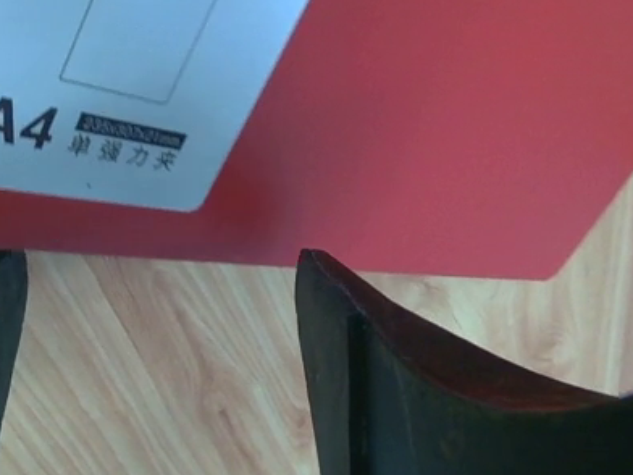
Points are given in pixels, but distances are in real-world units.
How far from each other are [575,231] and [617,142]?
3.3cm

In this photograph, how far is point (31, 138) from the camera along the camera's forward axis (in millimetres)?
101

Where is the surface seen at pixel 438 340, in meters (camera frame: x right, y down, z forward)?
(0.015, 0.013, 0.098)

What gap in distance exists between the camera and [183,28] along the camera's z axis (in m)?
0.105

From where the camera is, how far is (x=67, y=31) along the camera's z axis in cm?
9.3

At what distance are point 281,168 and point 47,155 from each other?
49mm

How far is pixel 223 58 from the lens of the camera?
0.372 ft

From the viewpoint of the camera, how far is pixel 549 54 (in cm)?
16.5

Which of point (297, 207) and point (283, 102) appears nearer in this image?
point (283, 102)

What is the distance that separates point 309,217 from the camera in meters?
0.154

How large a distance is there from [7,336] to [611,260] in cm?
23.7

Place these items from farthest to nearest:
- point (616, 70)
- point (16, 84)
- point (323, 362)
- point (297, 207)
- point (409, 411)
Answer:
point (616, 70) > point (297, 207) > point (323, 362) > point (16, 84) > point (409, 411)

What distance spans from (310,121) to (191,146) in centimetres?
2.6

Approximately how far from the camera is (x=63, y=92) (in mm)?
99

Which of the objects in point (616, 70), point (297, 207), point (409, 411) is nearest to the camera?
point (409, 411)

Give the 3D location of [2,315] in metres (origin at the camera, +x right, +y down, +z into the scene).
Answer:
(-0.059, 0.015, 0.124)

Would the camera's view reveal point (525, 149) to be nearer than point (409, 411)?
No

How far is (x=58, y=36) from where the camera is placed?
0.093 m

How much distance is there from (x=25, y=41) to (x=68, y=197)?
30mm

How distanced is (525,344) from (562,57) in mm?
157

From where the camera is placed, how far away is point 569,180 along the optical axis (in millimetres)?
206

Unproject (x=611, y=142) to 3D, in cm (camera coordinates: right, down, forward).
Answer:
(7.9, -2.7, 20.5)
